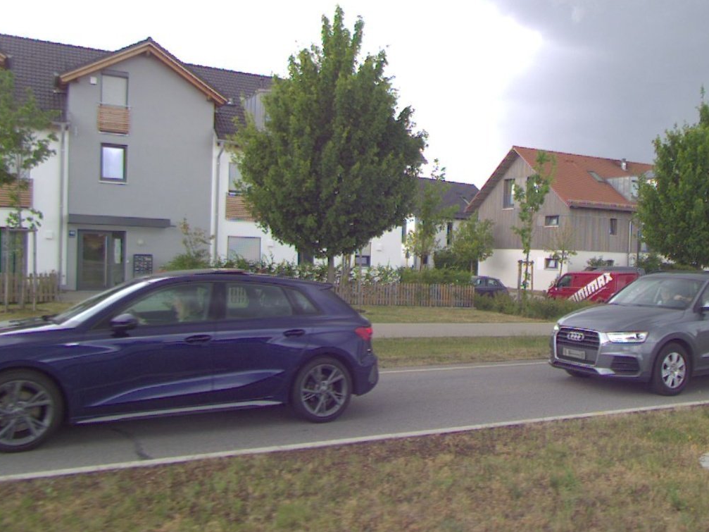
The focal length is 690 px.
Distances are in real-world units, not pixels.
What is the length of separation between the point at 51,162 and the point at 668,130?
69.6 feet

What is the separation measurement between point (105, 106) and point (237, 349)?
74.7 feet

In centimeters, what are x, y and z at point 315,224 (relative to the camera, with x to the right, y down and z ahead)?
(-80, -84, 1463)

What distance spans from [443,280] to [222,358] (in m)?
22.8

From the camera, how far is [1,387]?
5752 millimetres

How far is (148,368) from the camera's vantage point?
20.1ft

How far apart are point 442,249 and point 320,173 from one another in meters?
46.6

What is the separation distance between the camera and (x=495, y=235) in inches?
2075

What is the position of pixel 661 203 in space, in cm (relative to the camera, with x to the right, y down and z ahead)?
(900, -177, 1966)

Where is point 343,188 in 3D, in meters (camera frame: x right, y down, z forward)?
(-0.21, -1.45, 13.62)

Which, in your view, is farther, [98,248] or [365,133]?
[98,248]

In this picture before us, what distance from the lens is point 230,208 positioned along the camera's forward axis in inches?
1135

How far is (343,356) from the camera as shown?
23.0 ft

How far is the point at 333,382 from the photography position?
22.9 feet

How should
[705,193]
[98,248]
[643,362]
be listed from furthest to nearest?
[98,248]
[705,193]
[643,362]

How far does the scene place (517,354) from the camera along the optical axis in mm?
11658

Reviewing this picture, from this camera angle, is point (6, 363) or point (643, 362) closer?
point (6, 363)

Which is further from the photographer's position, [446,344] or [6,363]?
[446,344]

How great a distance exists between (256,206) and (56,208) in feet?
45.9

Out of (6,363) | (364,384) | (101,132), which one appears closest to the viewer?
(6,363)

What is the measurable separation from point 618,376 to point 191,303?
20.0 feet

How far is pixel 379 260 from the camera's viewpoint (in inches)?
1253

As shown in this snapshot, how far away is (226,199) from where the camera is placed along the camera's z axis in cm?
2875
